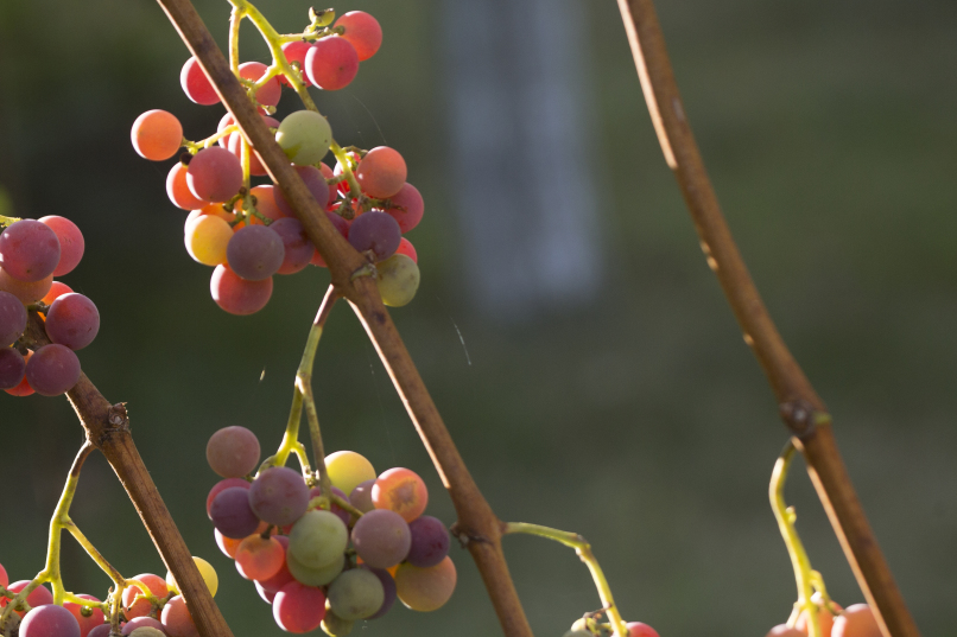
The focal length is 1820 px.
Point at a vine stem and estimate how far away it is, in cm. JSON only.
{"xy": [583, 558], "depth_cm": 42.9}
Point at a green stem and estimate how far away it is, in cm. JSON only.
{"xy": [794, 546], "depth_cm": 40.1}
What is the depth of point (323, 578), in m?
0.44
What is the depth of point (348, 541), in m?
0.45
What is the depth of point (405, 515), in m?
0.44
